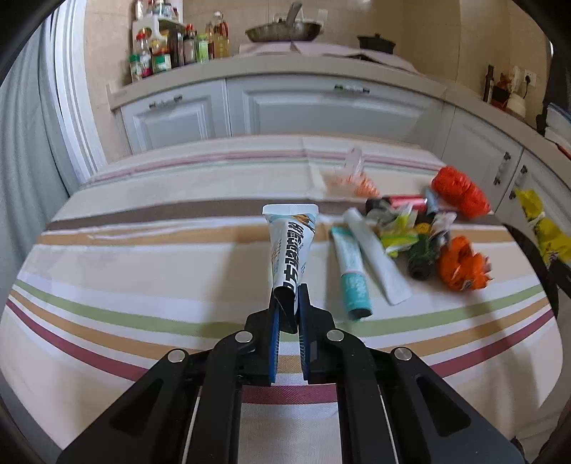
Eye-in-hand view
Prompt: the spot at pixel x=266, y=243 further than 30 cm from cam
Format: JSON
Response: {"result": false}

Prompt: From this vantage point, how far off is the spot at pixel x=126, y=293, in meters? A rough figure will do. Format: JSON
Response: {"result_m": 0.14}

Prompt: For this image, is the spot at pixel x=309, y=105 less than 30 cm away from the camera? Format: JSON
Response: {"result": false}

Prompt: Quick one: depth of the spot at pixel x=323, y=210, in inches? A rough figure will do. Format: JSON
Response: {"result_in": 9}

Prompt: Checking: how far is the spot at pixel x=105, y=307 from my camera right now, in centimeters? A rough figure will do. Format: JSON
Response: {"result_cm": 13}

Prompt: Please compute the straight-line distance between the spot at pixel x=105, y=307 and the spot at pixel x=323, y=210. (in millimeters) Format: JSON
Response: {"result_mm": 228}

